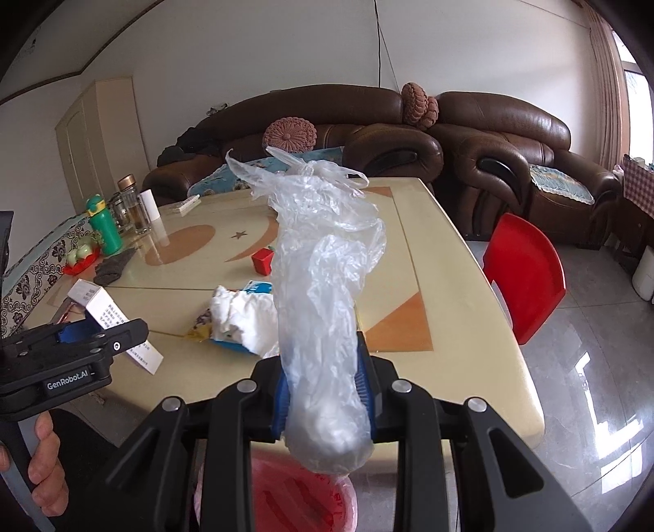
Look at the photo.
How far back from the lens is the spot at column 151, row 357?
Depth: 15.9 centimetres.
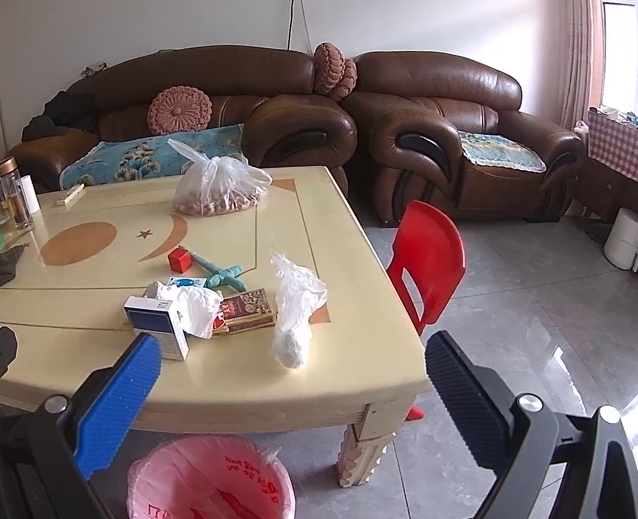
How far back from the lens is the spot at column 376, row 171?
Depth: 148.6 centimetres.
